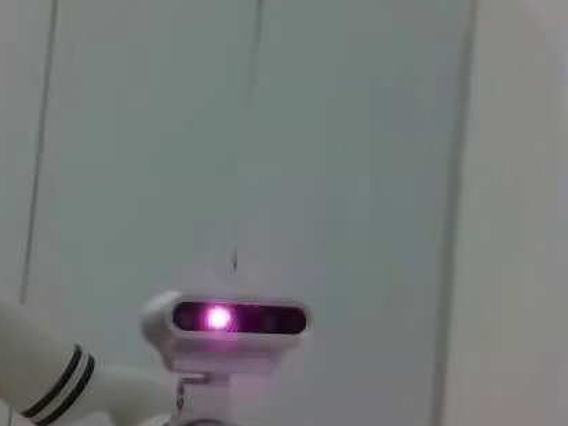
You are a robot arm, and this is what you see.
<question>How far from the camera would you say pixel 421,397 is in inches?</question>
<answer>43.3 inches</answer>
<question>what is distance of pixel 363,166 to the camera
Report lengths in inches.</question>
<answer>43.9 inches</answer>
<question>Camera-to-pixel 401,221 range in inches?</question>
<answer>43.8 inches</answer>
<question>Estimate the camera's range to pixel 443,349. Report lengths in inches.</question>
<answer>43.8 inches</answer>
<question>What's the range from the camera to pixel 15,283 in inches?</question>
<answer>41.8 inches</answer>
<question>Measure the straight-line distance from pixel 363,166 to pixel 443,349. Report lengths in inches.</question>
<answer>10.4 inches</answer>
<question>Distance, pixel 421,397 to pixel 401,221 in inches?</question>
<answer>9.2 inches</answer>
